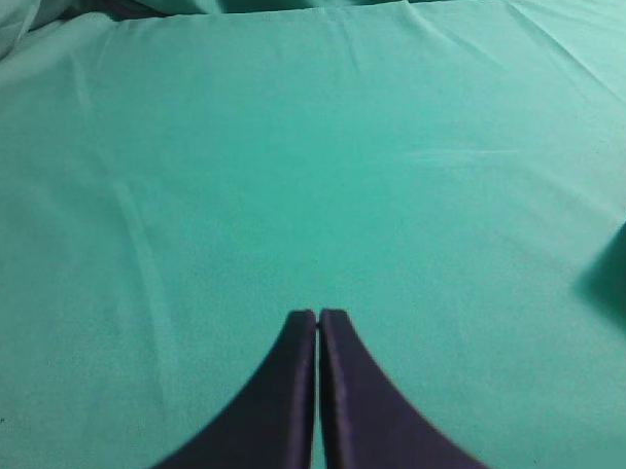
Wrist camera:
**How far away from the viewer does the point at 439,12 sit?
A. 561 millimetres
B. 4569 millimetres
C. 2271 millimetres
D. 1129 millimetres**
A.

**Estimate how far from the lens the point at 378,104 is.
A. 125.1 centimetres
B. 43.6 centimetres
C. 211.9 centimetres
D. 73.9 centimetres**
B.

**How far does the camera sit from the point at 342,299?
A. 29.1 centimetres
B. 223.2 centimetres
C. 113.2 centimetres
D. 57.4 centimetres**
A.

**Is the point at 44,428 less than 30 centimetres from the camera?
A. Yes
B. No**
A.

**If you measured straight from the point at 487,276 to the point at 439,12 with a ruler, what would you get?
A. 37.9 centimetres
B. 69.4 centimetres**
A.

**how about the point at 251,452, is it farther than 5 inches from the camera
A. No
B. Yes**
A.

